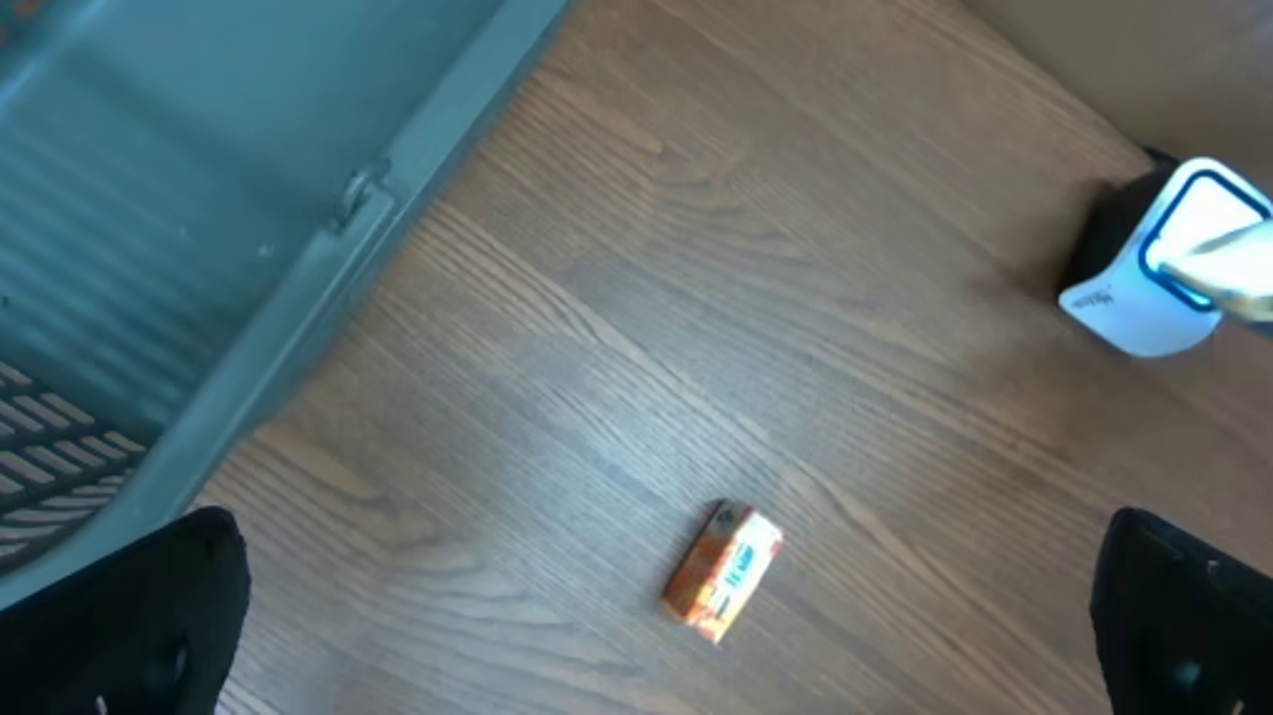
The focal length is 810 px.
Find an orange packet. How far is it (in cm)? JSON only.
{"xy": [716, 579], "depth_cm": 46.2}
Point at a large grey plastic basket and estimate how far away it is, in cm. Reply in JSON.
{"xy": [208, 18], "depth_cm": 48.9}
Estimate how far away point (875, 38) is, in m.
0.616
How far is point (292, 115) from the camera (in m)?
0.490
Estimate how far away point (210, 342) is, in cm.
45.6
